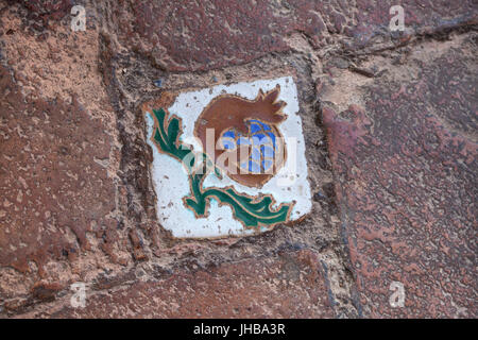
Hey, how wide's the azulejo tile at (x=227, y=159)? Roughly 0.061 metres
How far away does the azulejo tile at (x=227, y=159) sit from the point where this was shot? Roughly 0.191 metres
